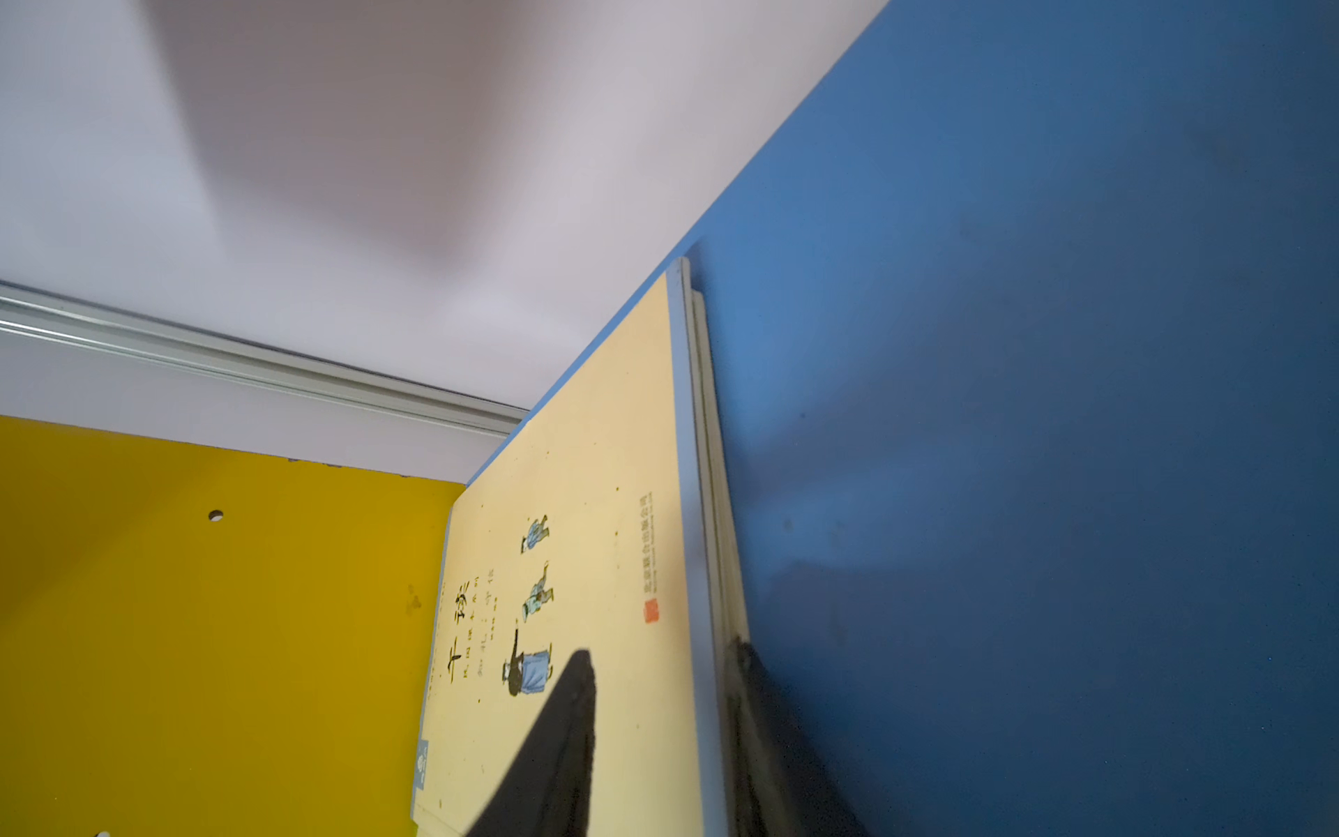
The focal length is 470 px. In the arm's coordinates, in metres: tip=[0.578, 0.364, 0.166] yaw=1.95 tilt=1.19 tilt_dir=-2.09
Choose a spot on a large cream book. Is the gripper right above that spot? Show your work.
Large cream book: at (588, 556)
Spot straight below the gripper: (685, 674)
Error right in the image ≈ -0.052 m
Error up in the image ≈ 0.025 m
Image right, in the arm's axes = (cos(yaw), sin(yaw)) = (cos(1.95), sin(1.95)) = (-0.370, 0.929)
Image up, in the arm's axes = (-sin(yaw), cos(yaw)) = (-0.929, -0.370)
Move = error right × image right + error up × image up = -0.052 × (-0.370, 0.929) + 0.025 × (-0.929, -0.370) = (-0.004, -0.058) m
Goal = tip + move = (0.578, 0.364) + (-0.004, -0.058) = (0.574, 0.306) m
Distance to move = √((-0.004)² + (-0.058)²) = 0.058 m
Lined up (within 0.02 m)? 0.058 ≥ 0.02, so no
